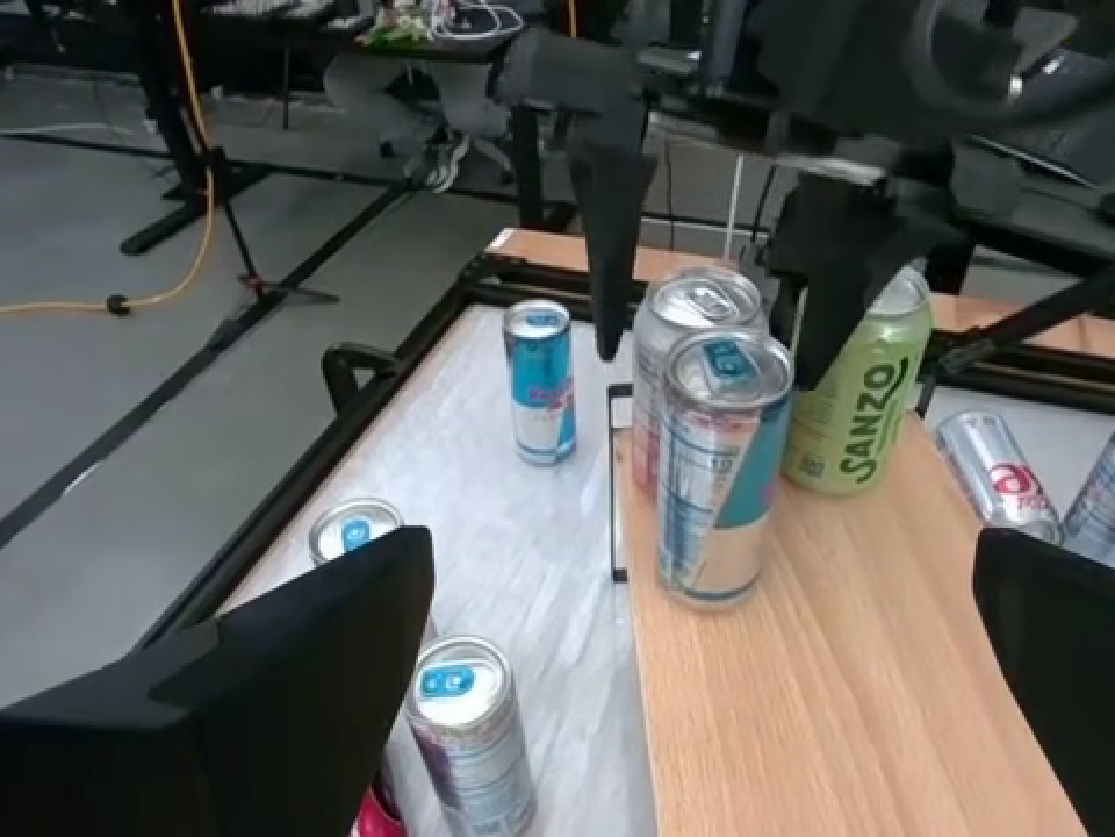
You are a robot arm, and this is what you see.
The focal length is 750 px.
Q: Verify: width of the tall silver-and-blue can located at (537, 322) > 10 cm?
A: No
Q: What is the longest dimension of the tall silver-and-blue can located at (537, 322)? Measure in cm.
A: 14.0
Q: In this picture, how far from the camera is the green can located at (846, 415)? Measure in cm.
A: 38.1
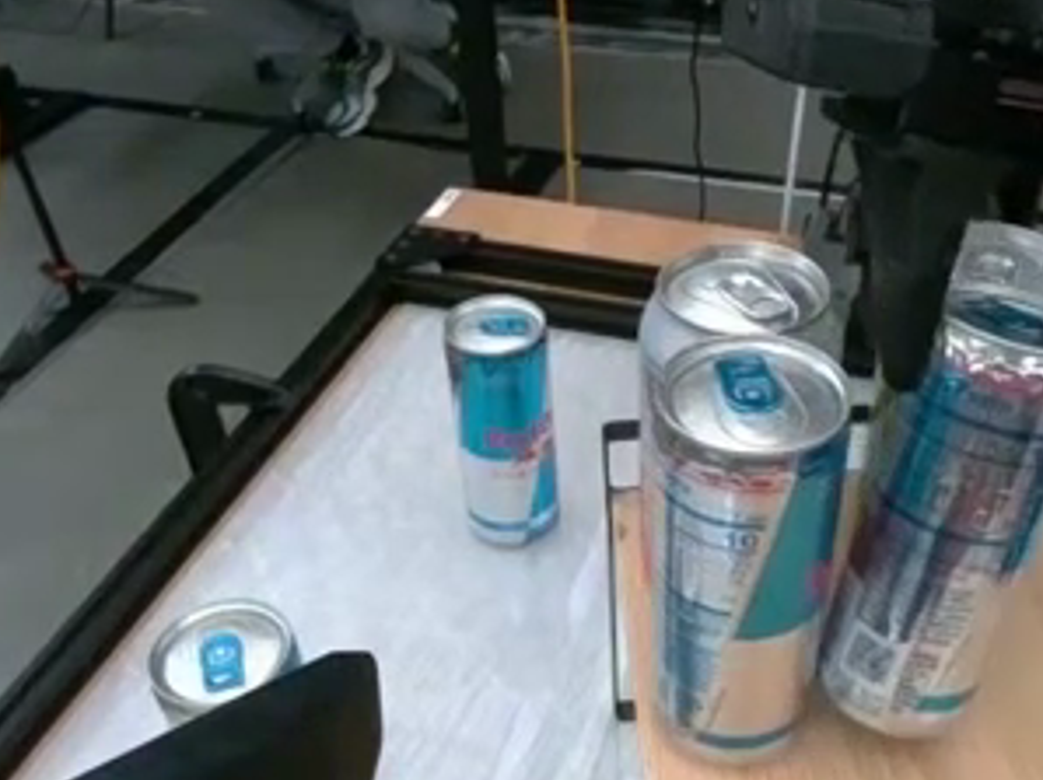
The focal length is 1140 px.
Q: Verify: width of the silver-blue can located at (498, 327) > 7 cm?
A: No
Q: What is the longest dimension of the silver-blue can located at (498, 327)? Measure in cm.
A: 13.9
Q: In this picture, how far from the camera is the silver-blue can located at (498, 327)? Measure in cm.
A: 57.7
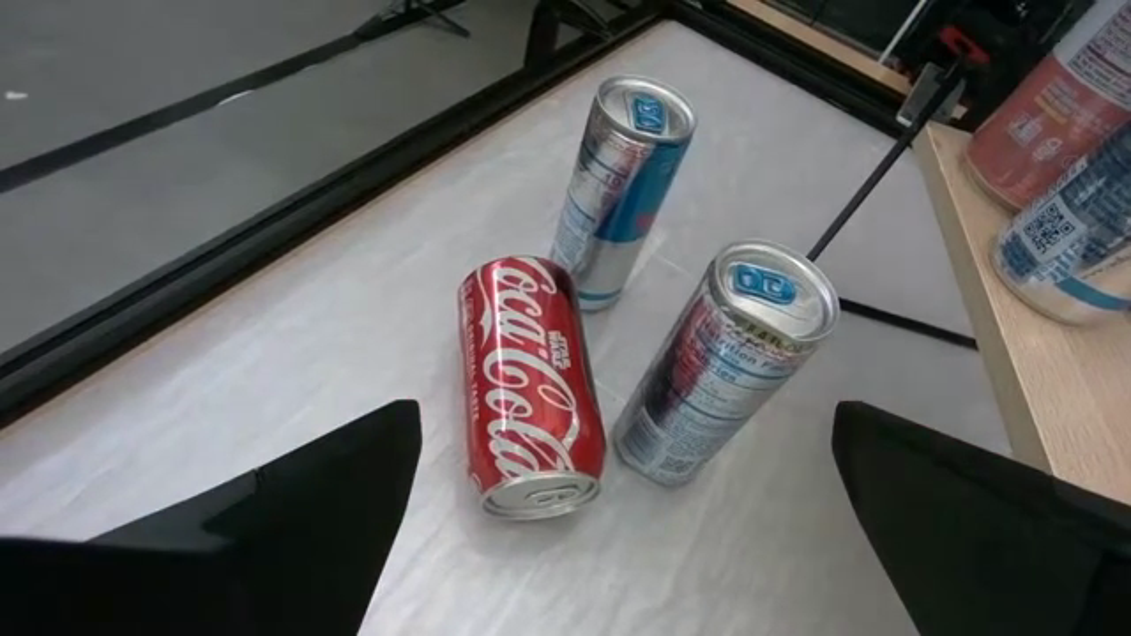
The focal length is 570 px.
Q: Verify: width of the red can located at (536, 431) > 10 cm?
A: No
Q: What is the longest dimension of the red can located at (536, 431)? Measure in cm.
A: 12.7
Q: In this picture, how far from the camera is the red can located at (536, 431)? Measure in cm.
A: 23.9
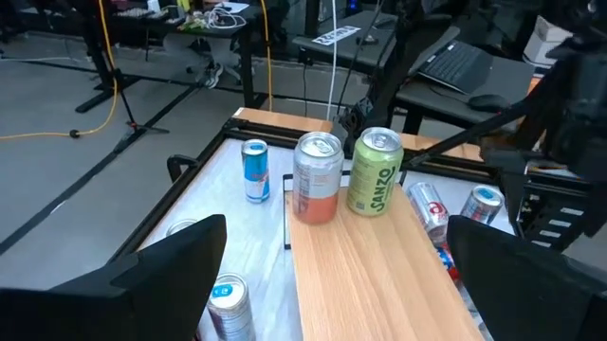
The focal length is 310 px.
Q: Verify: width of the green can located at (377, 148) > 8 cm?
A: No
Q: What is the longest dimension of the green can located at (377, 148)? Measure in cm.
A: 12.8
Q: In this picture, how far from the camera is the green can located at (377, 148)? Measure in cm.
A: 39.1
